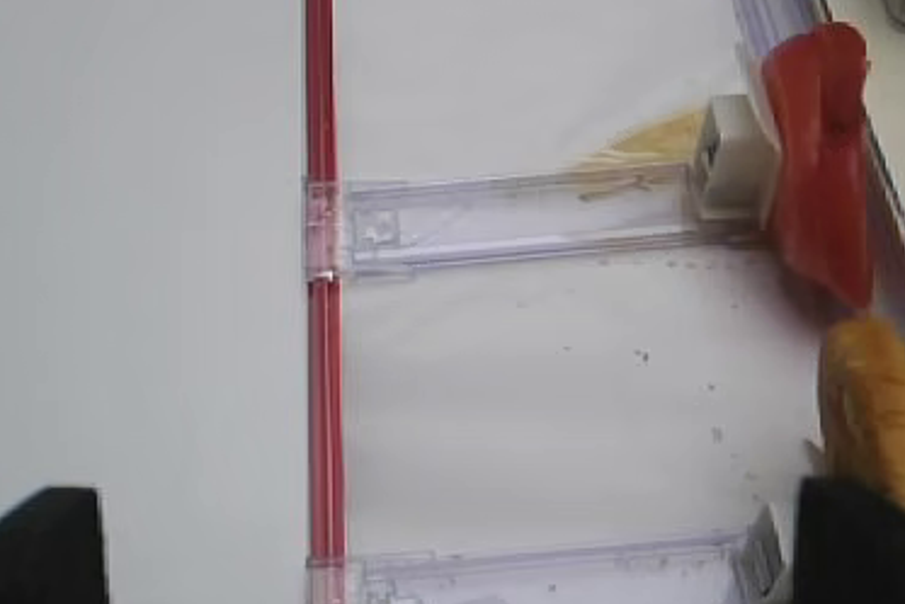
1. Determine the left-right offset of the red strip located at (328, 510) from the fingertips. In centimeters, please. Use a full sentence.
Lining my fingers up with the red strip located at (328, 510) takes a sideways move of 3.3 centimeters left.
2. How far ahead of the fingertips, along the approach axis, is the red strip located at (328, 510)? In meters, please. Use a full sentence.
The along-axis distance from the fingertips to the red strip located at (328, 510) works out to 0.203 meters.
